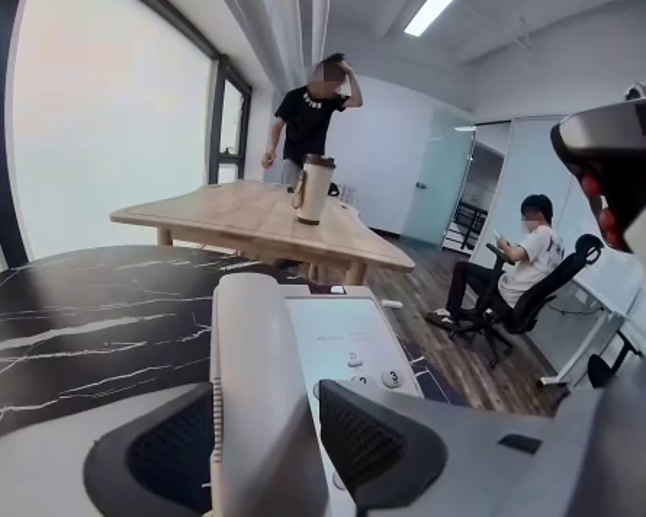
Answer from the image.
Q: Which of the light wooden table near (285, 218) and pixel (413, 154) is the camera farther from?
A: Pixel (413, 154).
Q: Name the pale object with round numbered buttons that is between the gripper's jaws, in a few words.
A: A corded-style desk telephone
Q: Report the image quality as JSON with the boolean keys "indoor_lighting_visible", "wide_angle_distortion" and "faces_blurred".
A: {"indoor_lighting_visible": true, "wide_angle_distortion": true, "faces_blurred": true}
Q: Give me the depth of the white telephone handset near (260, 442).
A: About 0.2 feet.
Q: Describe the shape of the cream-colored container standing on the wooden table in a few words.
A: Tall, slightly tapered cylinder
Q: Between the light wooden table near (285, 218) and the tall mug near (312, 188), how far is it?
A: About 0.4 feet.
